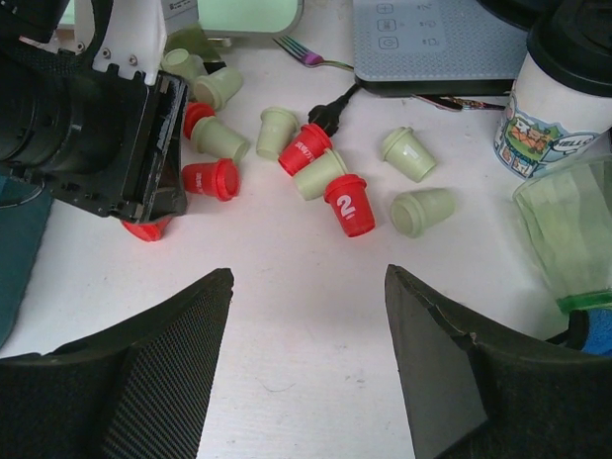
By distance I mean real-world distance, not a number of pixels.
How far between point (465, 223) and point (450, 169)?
0.179 feet

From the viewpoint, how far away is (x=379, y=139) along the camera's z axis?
14.29 inches

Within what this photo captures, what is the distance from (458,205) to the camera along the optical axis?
0.326 meters

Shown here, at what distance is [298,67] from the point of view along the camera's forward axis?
1.363 feet

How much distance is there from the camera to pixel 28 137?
0.178m

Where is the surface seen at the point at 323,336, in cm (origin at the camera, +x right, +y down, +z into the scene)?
(1.3, 7.8, 28.1)

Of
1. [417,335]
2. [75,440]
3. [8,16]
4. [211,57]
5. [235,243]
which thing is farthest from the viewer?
[211,57]

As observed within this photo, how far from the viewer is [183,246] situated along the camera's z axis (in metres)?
0.324

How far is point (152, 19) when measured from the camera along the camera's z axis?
0.210 meters

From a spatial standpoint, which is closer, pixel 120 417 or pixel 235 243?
pixel 120 417

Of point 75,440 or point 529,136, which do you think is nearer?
point 75,440

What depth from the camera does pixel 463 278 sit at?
295 mm

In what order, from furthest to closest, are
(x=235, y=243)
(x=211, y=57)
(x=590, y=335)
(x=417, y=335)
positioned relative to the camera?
(x=211, y=57), (x=235, y=243), (x=590, y=335), (x=417, y=335)

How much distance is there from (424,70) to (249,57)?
0.196 metres

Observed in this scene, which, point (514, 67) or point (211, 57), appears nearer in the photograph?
point (514, 67)

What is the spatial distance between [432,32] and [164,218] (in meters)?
0.290

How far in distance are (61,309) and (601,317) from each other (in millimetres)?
377

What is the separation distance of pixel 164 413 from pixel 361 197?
0.239m

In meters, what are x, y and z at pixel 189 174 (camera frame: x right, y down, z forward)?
(-0.099, -0.046, 0.329)

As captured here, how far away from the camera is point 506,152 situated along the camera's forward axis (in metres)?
0.330

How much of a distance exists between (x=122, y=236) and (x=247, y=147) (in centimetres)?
13.6

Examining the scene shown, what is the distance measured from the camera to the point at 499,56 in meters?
0.337

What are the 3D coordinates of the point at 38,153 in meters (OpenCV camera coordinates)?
(-0.130, -0.037, 0.187)
